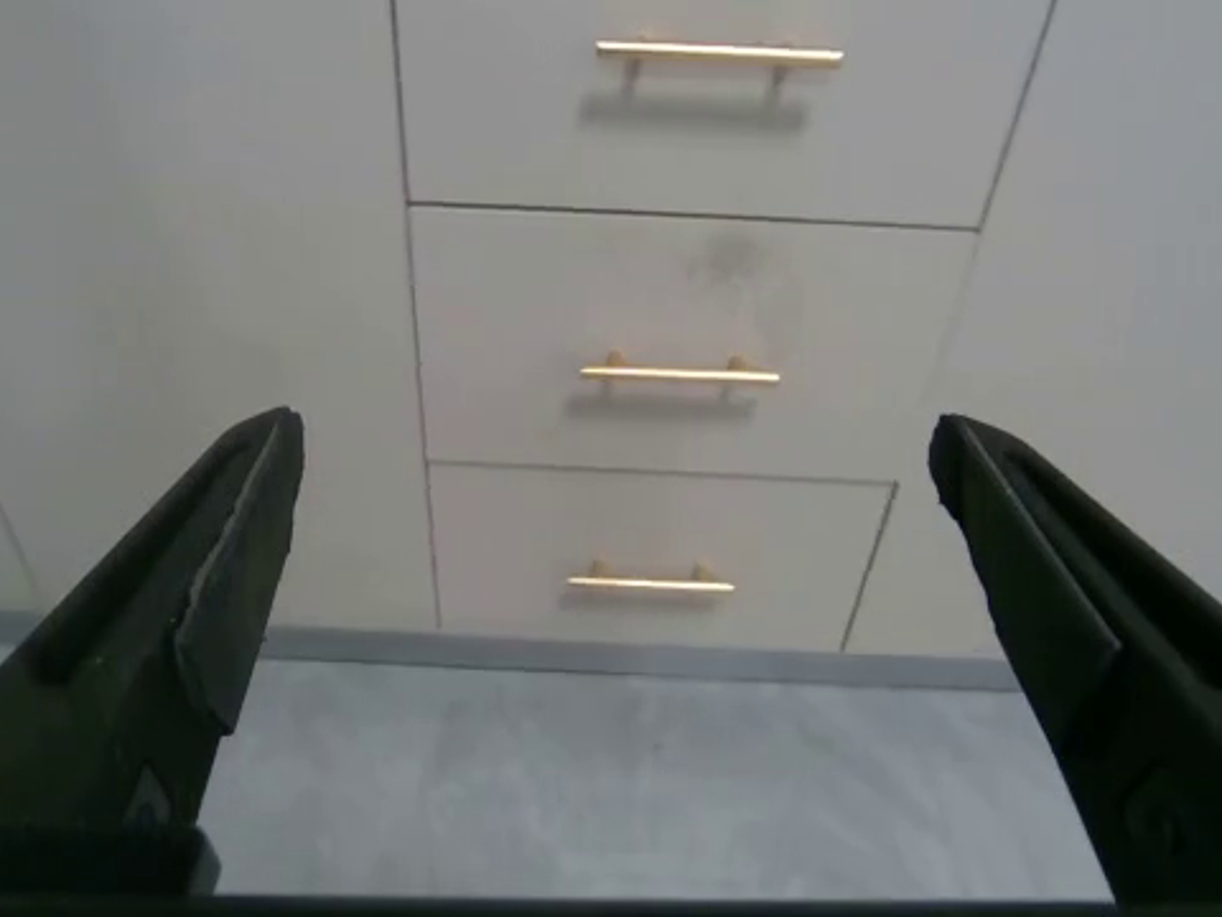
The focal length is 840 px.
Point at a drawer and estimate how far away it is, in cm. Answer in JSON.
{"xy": [861, 141], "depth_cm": 55.1}
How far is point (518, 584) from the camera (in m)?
0.823
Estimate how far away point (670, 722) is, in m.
0.837
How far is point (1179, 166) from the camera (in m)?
0.555
